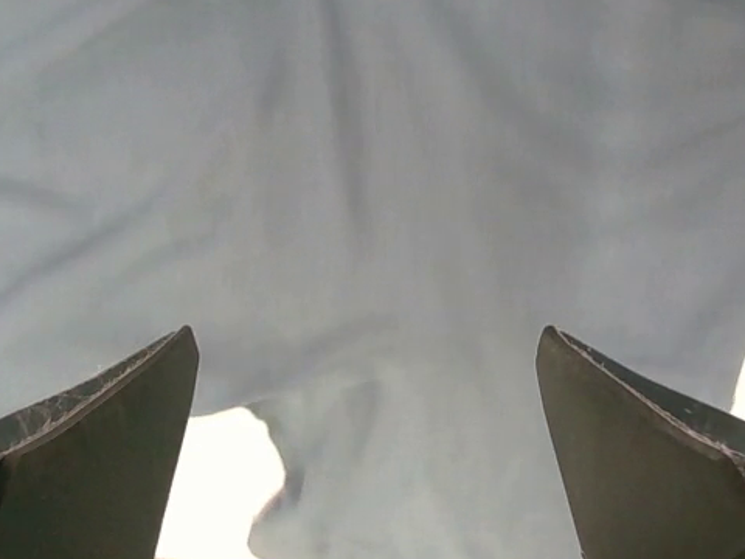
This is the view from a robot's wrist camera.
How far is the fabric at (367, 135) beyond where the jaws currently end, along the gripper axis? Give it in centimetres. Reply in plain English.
I'd say 14.2 centimetres.
